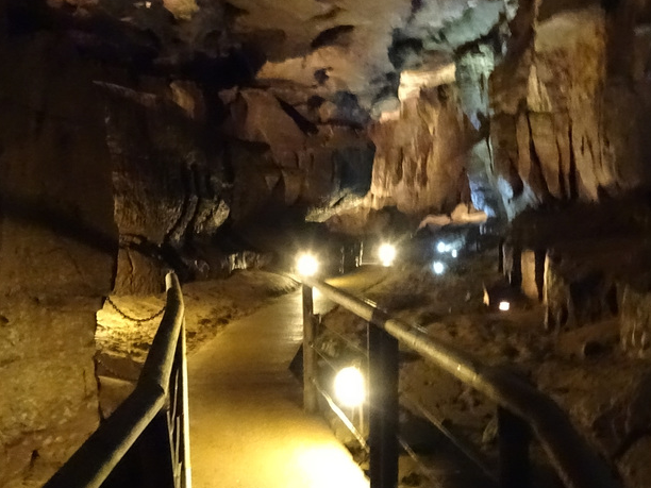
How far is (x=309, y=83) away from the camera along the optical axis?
17.3 m

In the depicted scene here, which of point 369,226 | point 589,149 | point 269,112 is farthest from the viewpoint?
point 369,226

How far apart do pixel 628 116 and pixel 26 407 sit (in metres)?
7.66

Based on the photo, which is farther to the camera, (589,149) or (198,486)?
(589,149)

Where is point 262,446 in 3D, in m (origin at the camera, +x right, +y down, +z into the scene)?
(-0.42, 1.38, 4.72)

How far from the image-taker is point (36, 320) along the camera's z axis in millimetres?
4007

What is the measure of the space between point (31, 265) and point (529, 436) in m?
3.01

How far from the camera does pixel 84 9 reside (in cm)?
1347

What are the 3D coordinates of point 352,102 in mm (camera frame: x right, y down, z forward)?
(762, -3879, 18743)

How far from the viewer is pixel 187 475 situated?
3.64 meters

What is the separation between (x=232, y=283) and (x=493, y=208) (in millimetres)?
8552

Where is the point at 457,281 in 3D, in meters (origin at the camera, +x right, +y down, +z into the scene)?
(2.60, 0.73, 13.19)

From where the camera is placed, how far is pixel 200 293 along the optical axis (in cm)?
1425

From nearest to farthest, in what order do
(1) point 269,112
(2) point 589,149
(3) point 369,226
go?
(2) point 589,149 → (1) point 269,112 → (3) point 369,226

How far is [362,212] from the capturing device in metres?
25.0

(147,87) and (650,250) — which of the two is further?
(147,87)

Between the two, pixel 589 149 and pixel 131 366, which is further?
pixel 589 149

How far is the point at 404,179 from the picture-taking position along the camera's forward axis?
2333 cm

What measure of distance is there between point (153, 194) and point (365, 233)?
10.2m

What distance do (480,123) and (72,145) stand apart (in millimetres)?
13363

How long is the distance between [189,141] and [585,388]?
38.3 ft

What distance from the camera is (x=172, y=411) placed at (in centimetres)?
342

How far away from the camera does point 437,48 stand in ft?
49.1
